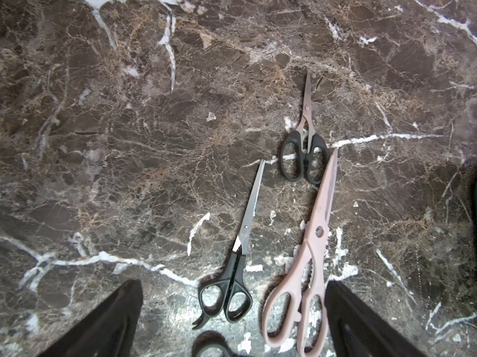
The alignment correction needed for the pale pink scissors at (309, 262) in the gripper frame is 8 cm to the right and 8 cm down.
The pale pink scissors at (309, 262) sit 15 cm from the gripper's fingertips.
